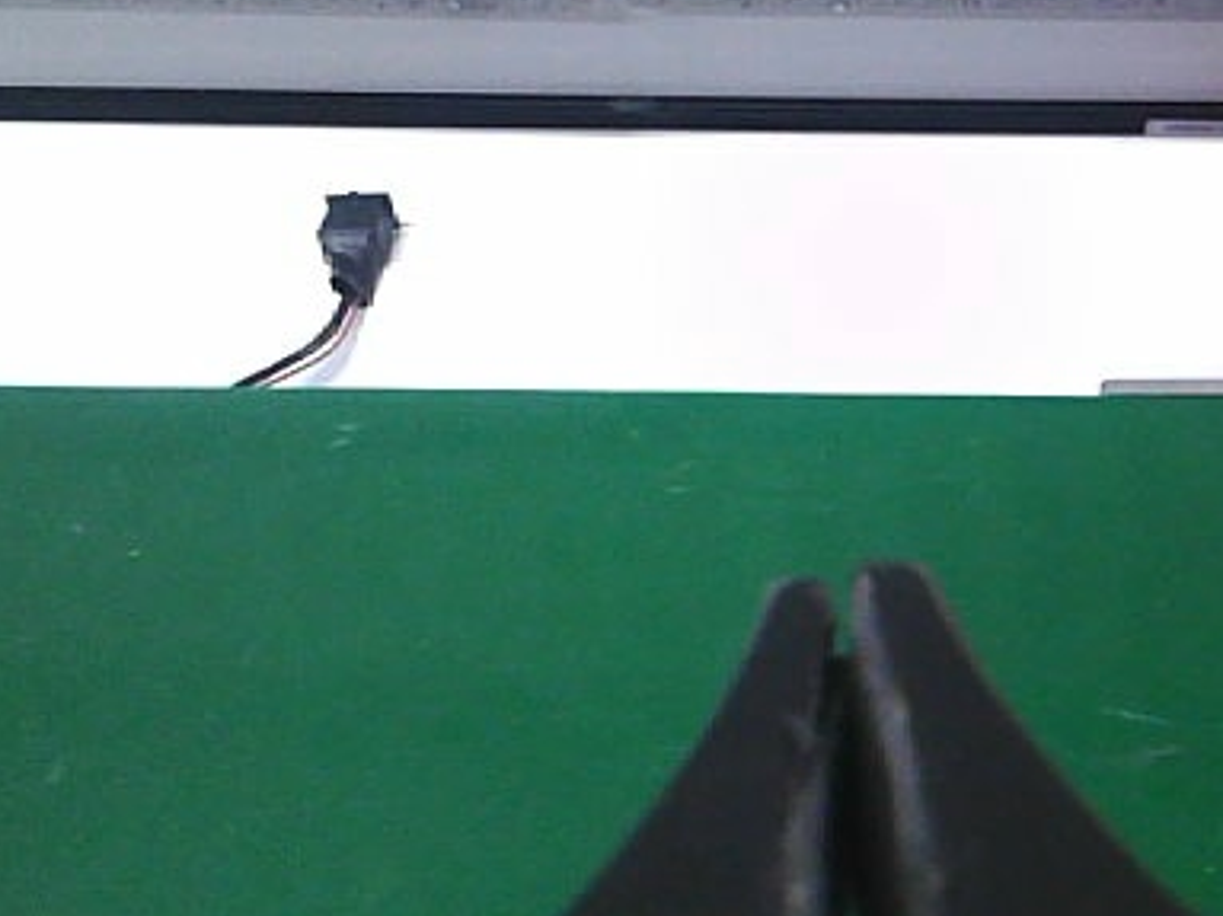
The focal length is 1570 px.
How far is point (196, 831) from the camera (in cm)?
29.8
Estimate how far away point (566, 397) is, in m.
0.366
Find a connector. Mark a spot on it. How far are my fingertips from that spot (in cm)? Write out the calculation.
Where the fingertips would meet: at (873, 701), depth ≈ 11.7 cm
Connector: at (356, 234), depth ≈ 48.8 cm
Forward = object depth - fingertip depth = 48.8 - 11.7 = 37.1 cm
Right of the fingertips ≈ -15.1 cm
Down from the fingertips ≈ -4.3 cm
Straight-line distance = sqrt(forward^2 + right^2 + down^2) = sqrt(37.1^2 + (-15.1)^2 + (-4.3)^2) = 40.3 cm
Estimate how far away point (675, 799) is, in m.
0.083
